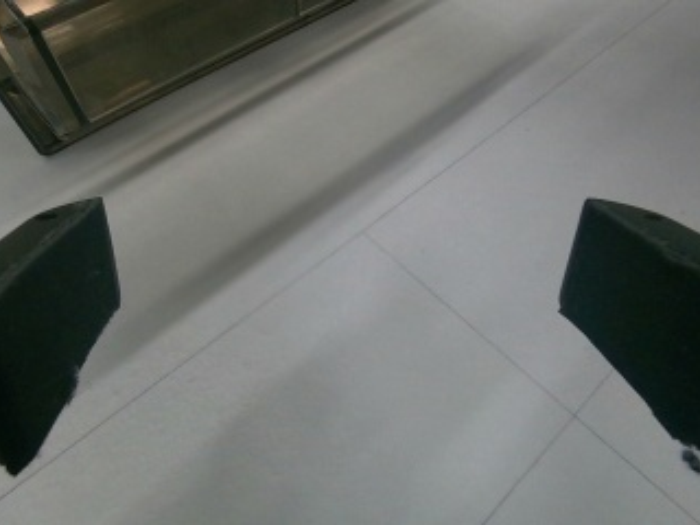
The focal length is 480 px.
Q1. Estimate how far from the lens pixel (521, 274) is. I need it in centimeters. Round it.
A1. Around 17 cm

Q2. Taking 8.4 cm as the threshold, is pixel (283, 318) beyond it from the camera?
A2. Yes

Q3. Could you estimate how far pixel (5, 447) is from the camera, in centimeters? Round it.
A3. Around 6 cm

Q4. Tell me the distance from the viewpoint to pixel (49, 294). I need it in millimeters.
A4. Around 68 mm

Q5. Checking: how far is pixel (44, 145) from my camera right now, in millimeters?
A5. Around 191 mm

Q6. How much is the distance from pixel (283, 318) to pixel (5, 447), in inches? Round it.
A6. Around 4 in

